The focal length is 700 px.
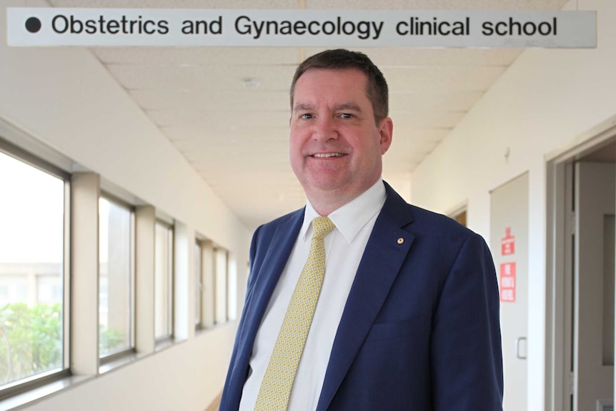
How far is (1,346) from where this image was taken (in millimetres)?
3352

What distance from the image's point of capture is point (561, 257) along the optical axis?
378 centimetres

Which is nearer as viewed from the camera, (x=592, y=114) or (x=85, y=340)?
(x=592, y=114)

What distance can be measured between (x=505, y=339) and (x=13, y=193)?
10.6 feet

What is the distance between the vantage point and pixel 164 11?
7.45 feet

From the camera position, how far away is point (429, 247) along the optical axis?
1.24 metres

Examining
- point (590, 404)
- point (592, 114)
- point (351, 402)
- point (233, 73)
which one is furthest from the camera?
point (233, 73)

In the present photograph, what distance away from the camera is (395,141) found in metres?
6.93

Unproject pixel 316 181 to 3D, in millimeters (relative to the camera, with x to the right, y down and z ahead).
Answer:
(18, -48, 1373)

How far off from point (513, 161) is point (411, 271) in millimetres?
3457

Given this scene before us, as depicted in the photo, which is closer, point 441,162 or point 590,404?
point 590,404

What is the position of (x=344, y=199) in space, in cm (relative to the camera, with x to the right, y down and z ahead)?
(7, -1, 139)

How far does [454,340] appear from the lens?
1.18 m

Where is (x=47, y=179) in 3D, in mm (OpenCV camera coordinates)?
(-1497, -152, 4008)

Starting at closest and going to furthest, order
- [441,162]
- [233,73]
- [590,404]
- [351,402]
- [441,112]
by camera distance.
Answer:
[351,402]
[590,404]
[233,73]
[441,112]
[441,162]

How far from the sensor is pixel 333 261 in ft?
4.48

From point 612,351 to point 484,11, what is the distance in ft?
7.71

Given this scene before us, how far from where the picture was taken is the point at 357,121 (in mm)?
1358

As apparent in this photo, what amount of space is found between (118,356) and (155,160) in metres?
1.74

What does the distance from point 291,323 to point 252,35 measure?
1.24 metres

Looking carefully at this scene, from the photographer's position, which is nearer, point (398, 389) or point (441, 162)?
point (398, 389)

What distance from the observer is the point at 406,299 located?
1202 millimetres

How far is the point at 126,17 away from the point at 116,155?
2685 millimetres
